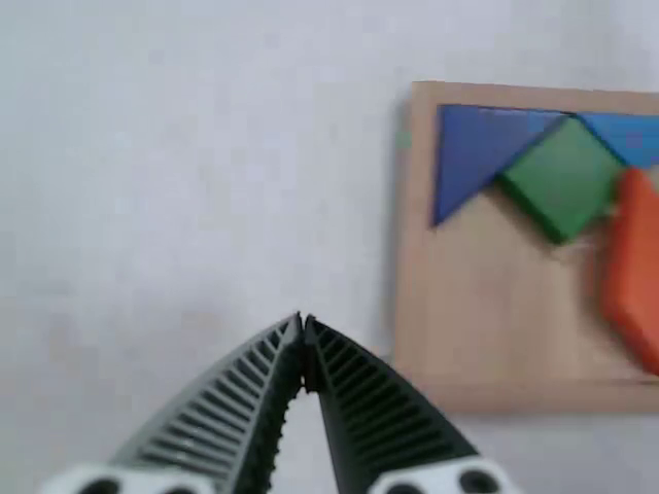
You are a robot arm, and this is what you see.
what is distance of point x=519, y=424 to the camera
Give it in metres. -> 0.159 m
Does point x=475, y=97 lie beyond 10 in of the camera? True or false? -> false
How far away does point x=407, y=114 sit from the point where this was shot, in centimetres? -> 18.0 cm
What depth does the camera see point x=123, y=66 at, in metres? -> 0.185 m
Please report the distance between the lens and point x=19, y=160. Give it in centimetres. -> 17.8 cm
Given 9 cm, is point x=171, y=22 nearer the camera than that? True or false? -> false
